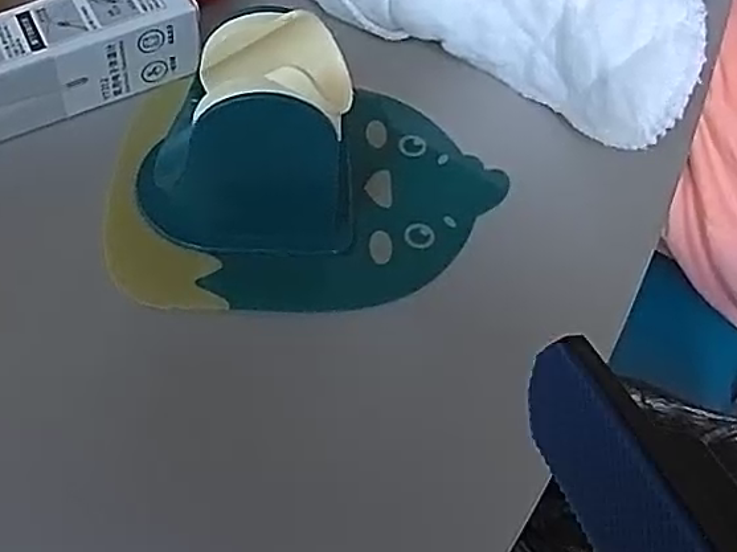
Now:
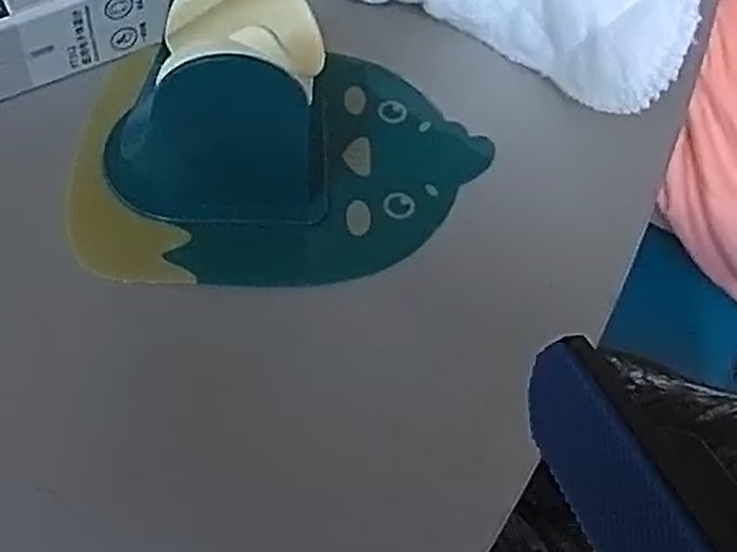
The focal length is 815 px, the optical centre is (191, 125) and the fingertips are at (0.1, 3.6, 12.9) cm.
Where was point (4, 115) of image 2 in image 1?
[39, 143]
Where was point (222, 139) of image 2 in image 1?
[254, 172]
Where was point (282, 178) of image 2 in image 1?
[311, 209]
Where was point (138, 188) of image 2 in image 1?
[172, 217]
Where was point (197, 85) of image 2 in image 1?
[233, 121]
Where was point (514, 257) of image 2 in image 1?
[525, 285]
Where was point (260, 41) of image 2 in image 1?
[294, 81]
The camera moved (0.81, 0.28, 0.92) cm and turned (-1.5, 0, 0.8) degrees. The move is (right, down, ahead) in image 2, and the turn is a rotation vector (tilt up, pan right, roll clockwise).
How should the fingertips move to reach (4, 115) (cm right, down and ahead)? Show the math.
Match in image 1: (39, 143)
Lens distortion: small
Without the rotation = (39, 143) rotated by (1.5, 0, -0.8) degrees = (39, 124)
Parallax in x = 39 - 4 = 35 px
Pixels from centre = 39 - 191 = -152 px
Depth = (focal length * move right - pixels from centre * move ahead) / parallax = (815 * 0.81 - (-152) * 0.92) / 35 = (660.15 - (-139.84)) / 35 = 799.99 / 35 = 22.9 cm
Right of the camera = (x - centre x) * depth / focal length = (4 - 191) * 22.9 / 815 = -5.3 cm
Down from the camera = (y - centre y) * depth / focal length = (115 - 125) * 22.9 / 815 = -0.3 cm
Offset = (right, down, depth) - fingertips = (-5.3, -0.3, 22.9) - (0.1, 3.6, 12.9) = (-5.4, -3.9, 10.0) cm
Would the fingertips close on that exact spot? no
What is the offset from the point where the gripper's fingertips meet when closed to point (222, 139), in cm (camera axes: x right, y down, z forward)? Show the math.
Match in image 1: (254, 172)
Lens distortion: small
Without the rotation = (254, 172) rotated by (1.5, 0, -0.8) degrees = (254, 150)
Parallax in x = 254 - 222 = 32 px
Pixels from centre = 254 - 191 = 63 px
Depth = (focal length * move right - pixels from centre * move ahead) / parallax = (815 * 0.81 - 63 * 0.92) / 32 = (660.15 - 57.96) / 32 = 602.19 / 32 = 18.8 cm
Right of the camera = (x - centre x) * depth / focal length = (222 - 191) * 18.8 / 815 = 0.7 cm
Down from the camera = (y - centre y) * depth / focal length = (139 - 125) * 18.8 / 815 = 0.3 cm
Offset = (right, down, depth) - fingertips = (0.7, 0.3, 18.8) - (0.1, 3.6, 12.9) = (0.6, -3.3, 5.9) cm
Would the fingertips close on that exact spot? no
